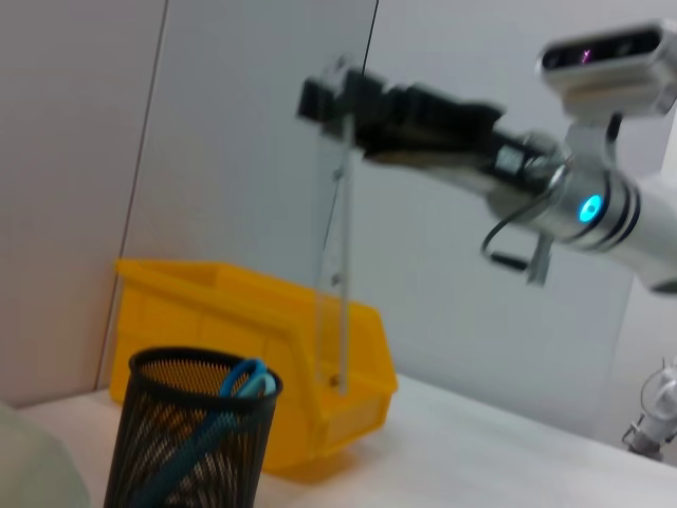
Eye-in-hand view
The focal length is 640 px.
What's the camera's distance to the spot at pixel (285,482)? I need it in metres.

Maybe 0.478 meters.

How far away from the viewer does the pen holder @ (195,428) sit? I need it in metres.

0.315 meters.

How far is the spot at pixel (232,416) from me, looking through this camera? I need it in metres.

0.318 meters.

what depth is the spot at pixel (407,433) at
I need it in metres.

It's about 0.638 meters away.

